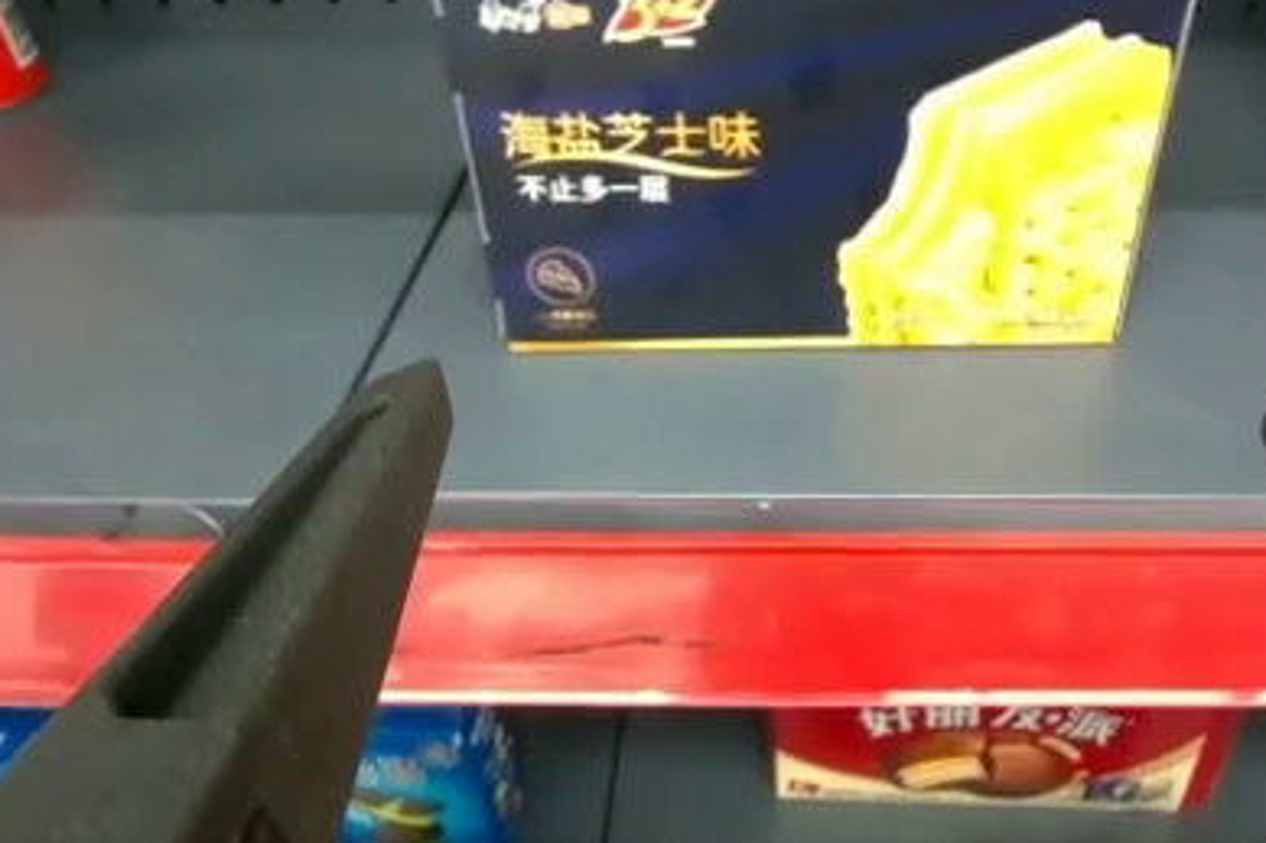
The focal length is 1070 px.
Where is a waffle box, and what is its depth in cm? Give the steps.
Pixel: (811, 89)
Edge pixels: (458, 120), (1168, 114)
Span in the image = sqrt((1168 - 458)^2 + (120 - 114)^2) = 710 px
Real span: about 20.5 cm
Distance from the camera = focal length * real span / span in the image = 1070 * 20.5 / 710 = 30.9 cm
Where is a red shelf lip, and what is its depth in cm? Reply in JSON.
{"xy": [1114, 616], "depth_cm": 29.4}
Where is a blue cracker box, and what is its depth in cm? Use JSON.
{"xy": [437, 789], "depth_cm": 66.9}
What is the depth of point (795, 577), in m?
0.29
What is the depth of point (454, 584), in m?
0.29
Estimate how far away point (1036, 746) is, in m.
0.72
